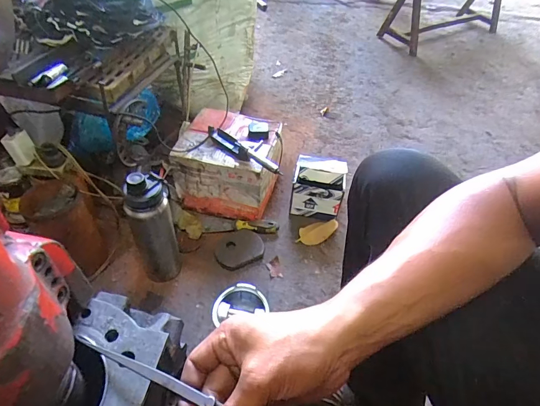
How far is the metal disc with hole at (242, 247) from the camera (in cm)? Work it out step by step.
Edges: (215, 258), (262, 240)
Physical size ≈ 11.9 cm
Apparent size = √((262 - 215)² + (258 - 240)²) = 50 px
Focal length ≈ 370 px
Distance from the camera = focal length · physical size / apparent size = 370 · 11.9 / 50 = 88.1 cm
